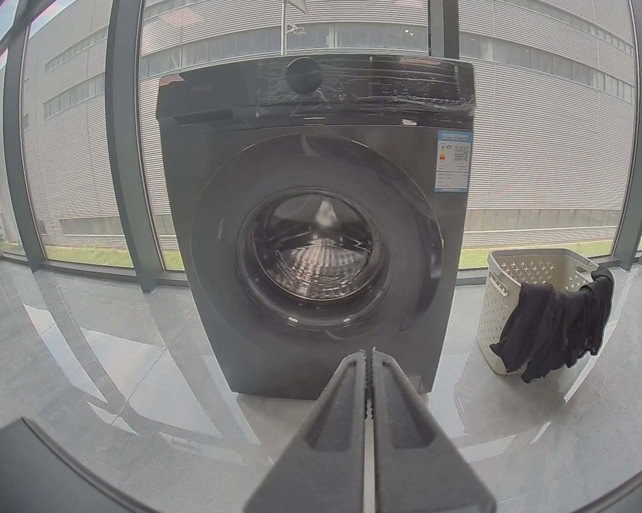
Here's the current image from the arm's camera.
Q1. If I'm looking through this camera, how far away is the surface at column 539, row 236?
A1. 1.052 meters

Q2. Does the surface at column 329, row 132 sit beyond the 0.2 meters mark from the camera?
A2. yes

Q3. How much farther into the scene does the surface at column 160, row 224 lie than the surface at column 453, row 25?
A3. 0.658 meters

